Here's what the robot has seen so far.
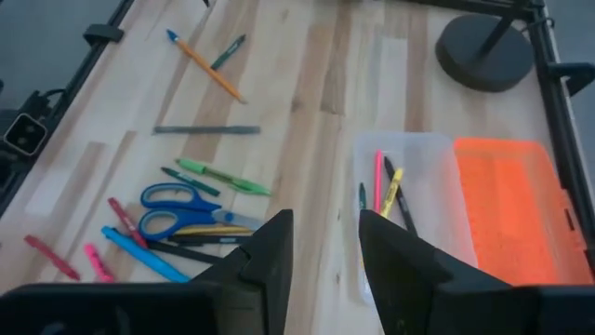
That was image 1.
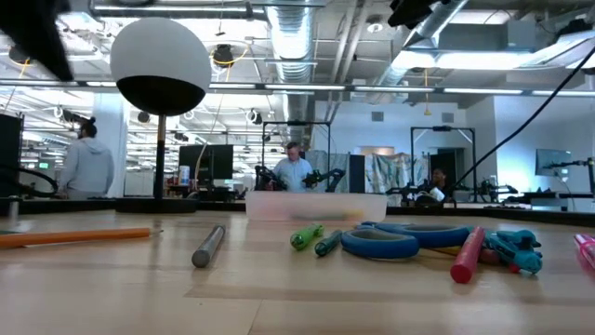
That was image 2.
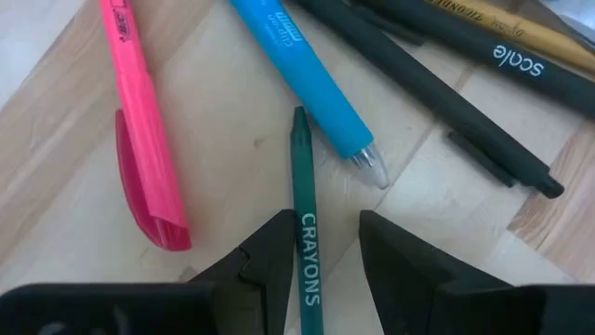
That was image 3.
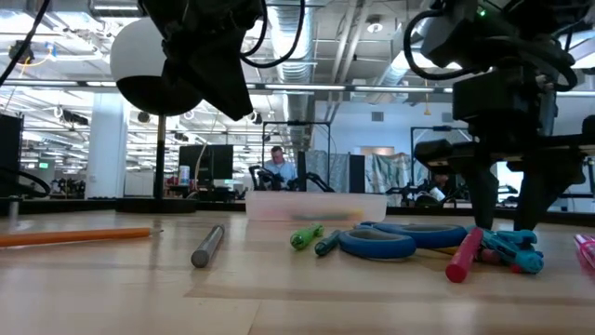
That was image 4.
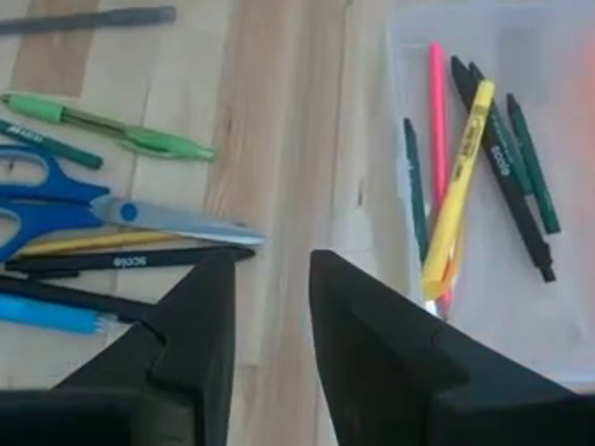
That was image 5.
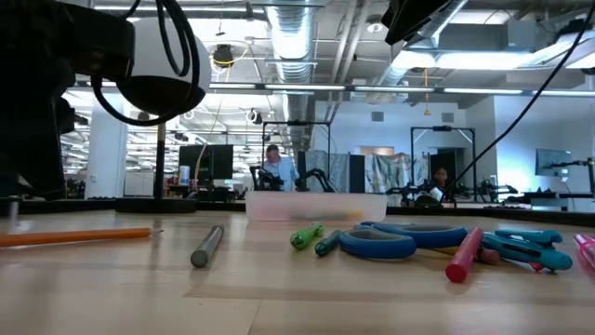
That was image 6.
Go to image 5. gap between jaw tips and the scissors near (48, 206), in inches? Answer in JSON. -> {"value_in": 10.0}
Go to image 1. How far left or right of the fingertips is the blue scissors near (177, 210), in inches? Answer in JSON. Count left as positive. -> {"left_in": 6.4}
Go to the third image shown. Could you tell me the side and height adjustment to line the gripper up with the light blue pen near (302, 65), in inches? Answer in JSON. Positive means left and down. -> {"left_in": 0.4, "down_in": -2.1}
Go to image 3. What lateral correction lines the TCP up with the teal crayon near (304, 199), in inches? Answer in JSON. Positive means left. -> {"left_in": 0.3}
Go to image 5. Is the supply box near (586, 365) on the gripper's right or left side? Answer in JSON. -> {"value": "right"}
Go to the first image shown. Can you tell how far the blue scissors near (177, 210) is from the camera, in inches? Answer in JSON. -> {"value_in": 14.8}
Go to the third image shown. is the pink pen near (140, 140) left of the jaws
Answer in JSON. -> {"value": true}
